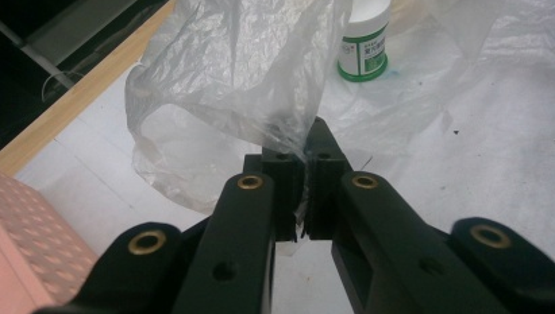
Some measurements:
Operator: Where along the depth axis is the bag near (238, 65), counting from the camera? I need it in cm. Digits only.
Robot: 11.7
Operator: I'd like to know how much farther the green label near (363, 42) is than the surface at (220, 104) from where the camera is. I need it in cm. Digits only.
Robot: 8.9
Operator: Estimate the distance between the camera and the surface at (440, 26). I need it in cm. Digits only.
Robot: 23.8
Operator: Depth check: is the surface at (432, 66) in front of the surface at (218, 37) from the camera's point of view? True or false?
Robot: False.
